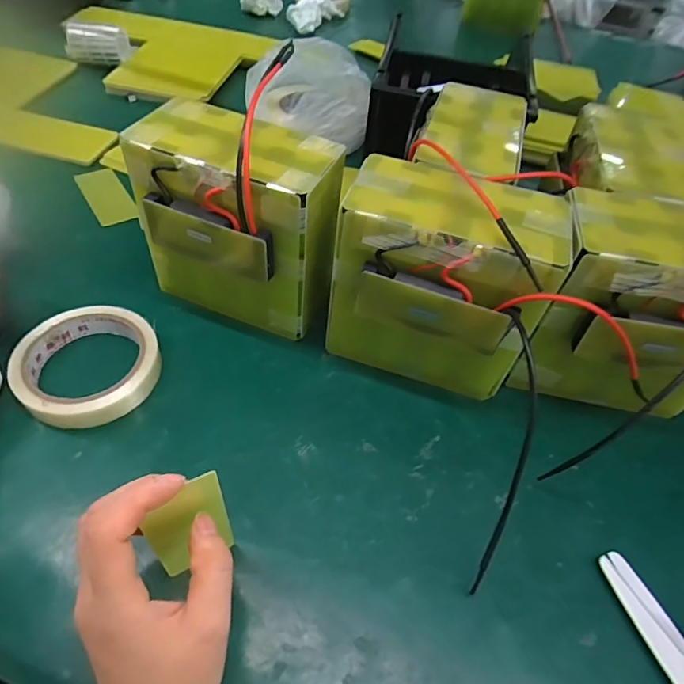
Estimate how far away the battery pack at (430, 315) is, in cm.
35.1
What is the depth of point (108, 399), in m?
0.349
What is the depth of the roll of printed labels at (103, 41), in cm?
66.7
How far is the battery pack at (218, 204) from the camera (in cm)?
36.4
